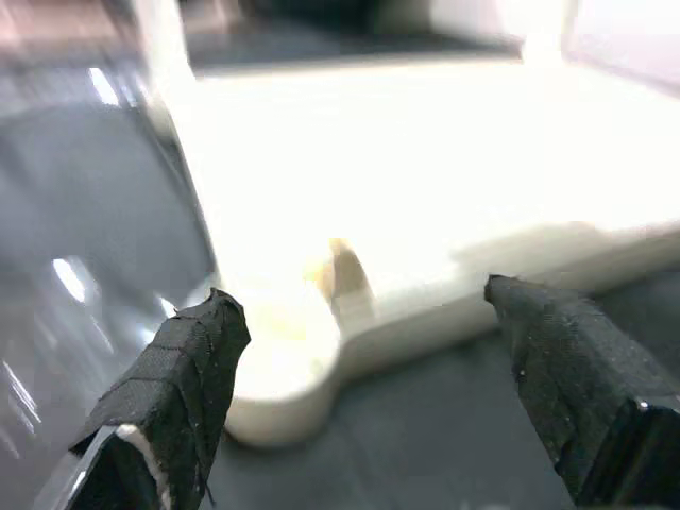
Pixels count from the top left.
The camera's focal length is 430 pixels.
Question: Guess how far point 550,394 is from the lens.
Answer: 3.1 in

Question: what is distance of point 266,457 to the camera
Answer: 7.1 in

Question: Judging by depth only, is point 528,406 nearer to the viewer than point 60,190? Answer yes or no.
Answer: Yes

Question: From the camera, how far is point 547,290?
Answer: 3.4 in

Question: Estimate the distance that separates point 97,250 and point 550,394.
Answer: 11.6 in

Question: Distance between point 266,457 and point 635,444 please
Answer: 6.0 in

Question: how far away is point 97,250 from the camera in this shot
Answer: 11.3 in

